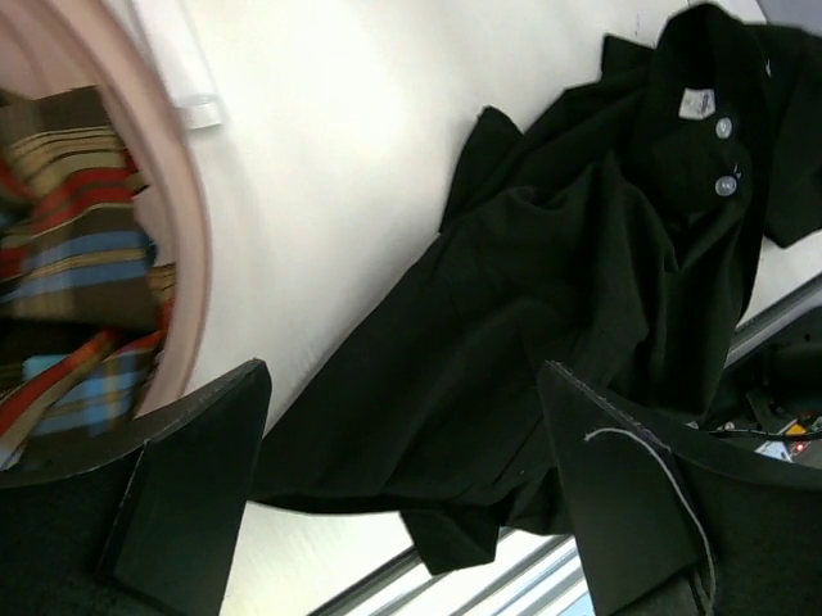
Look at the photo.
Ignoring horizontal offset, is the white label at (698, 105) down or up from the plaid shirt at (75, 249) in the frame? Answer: up
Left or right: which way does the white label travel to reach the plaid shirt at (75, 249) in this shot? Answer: left
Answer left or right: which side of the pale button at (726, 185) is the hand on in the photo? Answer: left
